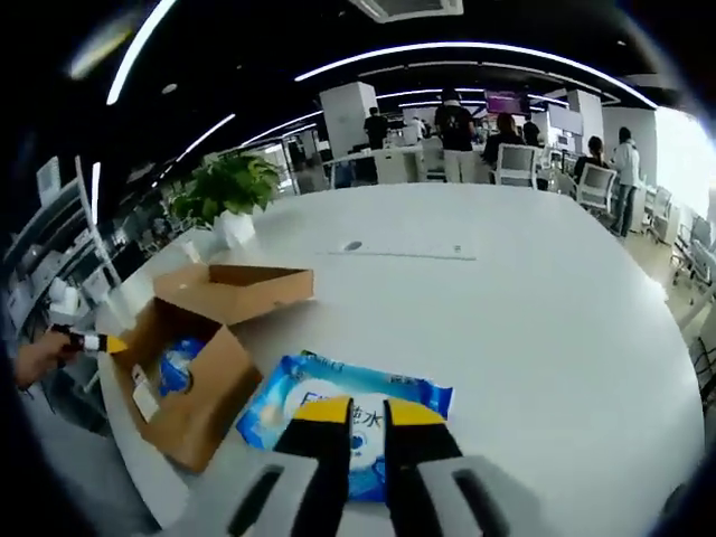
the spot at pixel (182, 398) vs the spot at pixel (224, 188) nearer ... spot at pixel (182, 398)
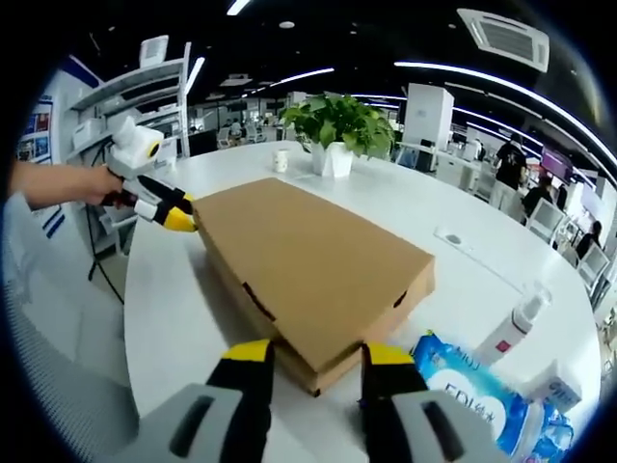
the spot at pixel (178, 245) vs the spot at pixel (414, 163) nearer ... spot at pixel (178, 245)
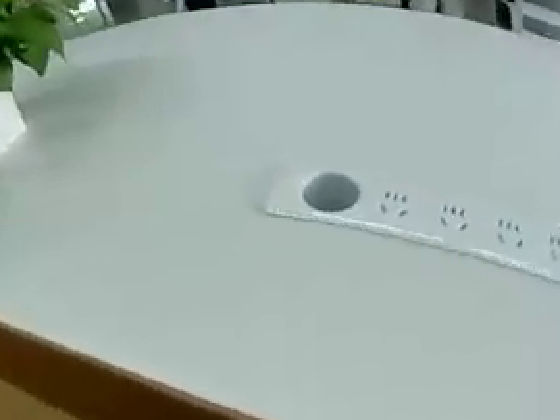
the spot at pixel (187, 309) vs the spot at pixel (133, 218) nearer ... spot at pixel (187, 309)
